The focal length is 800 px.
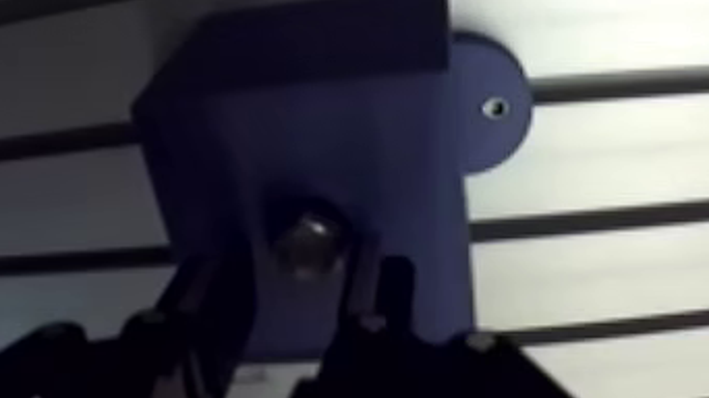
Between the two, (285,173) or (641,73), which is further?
(641,73)

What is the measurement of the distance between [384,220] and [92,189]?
0.139m

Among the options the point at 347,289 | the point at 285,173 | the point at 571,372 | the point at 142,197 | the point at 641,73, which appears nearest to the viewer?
the point at 347,289

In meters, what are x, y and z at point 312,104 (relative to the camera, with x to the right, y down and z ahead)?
(-0.009, -0.020, 0.171)

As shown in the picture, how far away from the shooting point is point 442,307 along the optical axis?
0.190 metres

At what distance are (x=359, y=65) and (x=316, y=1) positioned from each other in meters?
0.062

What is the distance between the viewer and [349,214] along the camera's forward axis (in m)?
0.182

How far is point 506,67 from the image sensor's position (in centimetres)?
23.0

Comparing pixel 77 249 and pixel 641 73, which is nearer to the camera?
pixel 641 73

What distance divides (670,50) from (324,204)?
12.4 centimetres

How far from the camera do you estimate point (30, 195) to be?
11.01 inches

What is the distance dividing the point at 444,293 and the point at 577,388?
143 mm

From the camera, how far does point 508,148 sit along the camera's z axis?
9.53 inches

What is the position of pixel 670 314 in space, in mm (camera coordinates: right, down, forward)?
(120, 45, 285)

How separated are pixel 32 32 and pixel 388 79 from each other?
143 millimetres

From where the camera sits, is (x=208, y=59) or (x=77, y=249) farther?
(x=77, y=249)

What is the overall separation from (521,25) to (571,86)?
0.029 m

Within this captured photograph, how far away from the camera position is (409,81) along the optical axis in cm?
16.7

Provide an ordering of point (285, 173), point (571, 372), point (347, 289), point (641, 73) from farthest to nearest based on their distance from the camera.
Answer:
1. point (571, 372)
2. point (641, 73)
3. point (285, 173)
4. point (347, 289)

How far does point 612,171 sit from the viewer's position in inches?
9.94

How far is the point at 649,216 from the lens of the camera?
26.5 centimetres

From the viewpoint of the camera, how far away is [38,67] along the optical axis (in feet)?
0.828

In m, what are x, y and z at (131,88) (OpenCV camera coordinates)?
(-0.074, -0.036, 0.253)
